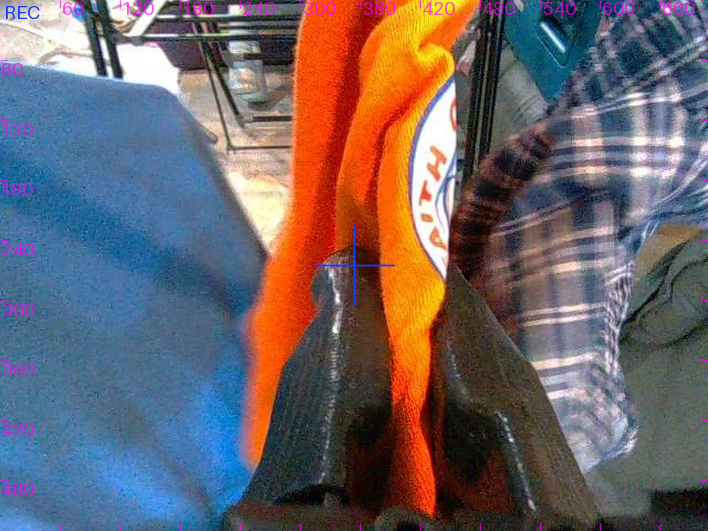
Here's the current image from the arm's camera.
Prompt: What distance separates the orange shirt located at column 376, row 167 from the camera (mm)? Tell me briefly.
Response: Maybe 77 mm.

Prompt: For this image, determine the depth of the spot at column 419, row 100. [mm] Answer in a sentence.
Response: I'd estimate 70 mm.

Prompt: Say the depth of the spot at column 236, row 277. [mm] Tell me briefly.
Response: Roughly 378 mm from the viewpoint.

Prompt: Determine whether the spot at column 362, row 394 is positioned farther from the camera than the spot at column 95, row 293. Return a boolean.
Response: False

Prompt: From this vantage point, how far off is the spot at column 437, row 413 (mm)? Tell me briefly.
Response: Maybe 62 mm.

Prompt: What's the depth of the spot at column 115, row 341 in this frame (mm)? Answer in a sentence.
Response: It's about 318 mm away.

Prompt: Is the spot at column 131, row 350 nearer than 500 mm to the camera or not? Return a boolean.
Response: True

